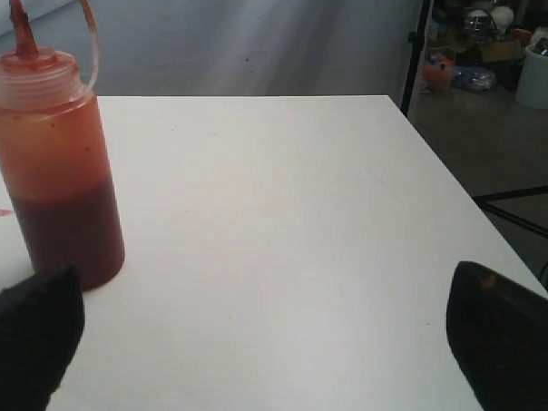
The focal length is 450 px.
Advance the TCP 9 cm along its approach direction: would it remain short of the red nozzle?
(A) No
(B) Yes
(B) Yes
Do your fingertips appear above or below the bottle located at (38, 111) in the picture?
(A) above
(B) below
(B) below
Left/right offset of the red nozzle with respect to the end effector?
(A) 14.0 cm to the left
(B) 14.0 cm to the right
(A) 14.0 cm to the left
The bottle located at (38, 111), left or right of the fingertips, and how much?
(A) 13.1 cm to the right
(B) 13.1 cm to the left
(B) 13.1 cm to the left
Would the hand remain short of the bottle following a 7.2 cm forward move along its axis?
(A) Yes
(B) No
(A) Yes
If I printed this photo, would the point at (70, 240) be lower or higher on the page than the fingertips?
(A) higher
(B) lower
(A) higher
